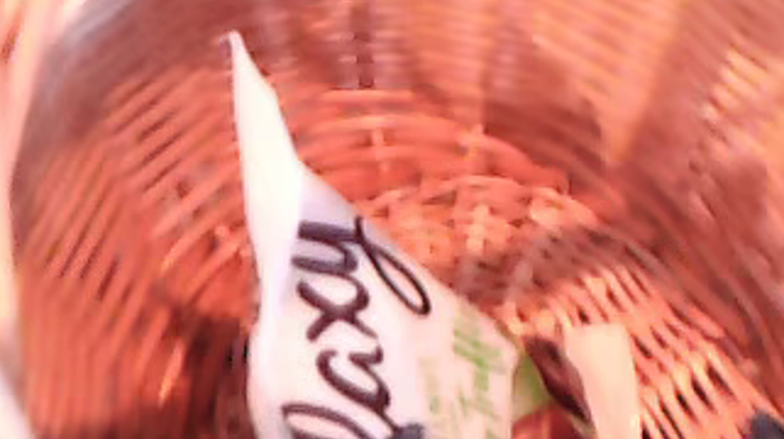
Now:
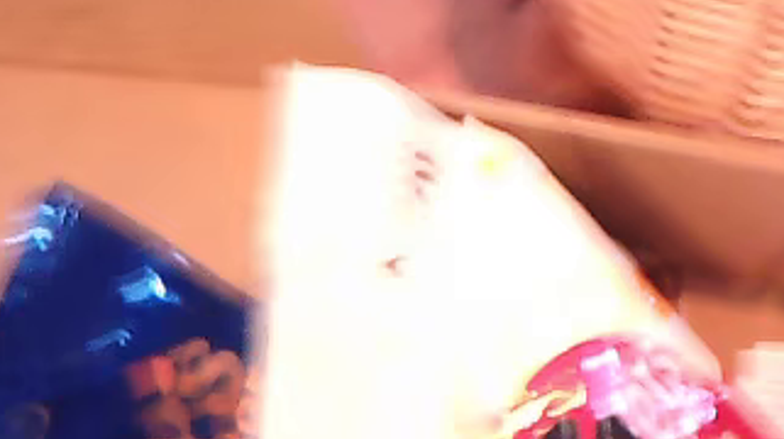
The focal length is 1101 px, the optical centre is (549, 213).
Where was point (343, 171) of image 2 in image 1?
out of view
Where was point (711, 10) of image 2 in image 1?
out of view
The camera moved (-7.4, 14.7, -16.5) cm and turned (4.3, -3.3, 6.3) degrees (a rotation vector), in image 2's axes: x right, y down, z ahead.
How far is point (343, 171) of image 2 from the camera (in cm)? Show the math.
In image 1: out of view, so can't triangulate
Depth by eye ≈ 26.8 cm
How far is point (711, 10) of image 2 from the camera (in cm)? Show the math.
In image 1: out of view, so can't triangulate
Depth by eye ≈ 28.7 cm
